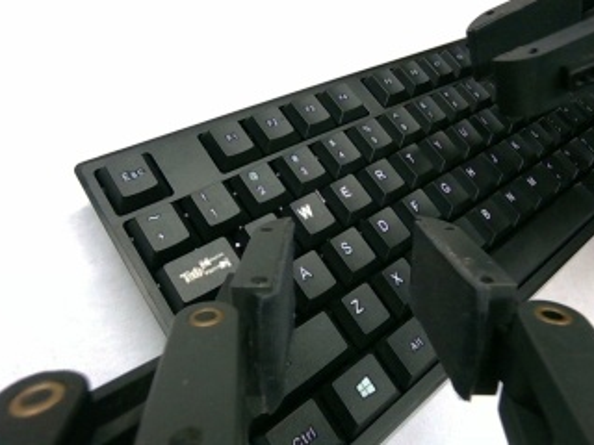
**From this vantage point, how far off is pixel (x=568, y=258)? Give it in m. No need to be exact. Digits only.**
0.17

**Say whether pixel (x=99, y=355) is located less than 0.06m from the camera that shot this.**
No

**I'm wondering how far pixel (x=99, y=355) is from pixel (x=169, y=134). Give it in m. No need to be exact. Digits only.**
0.08

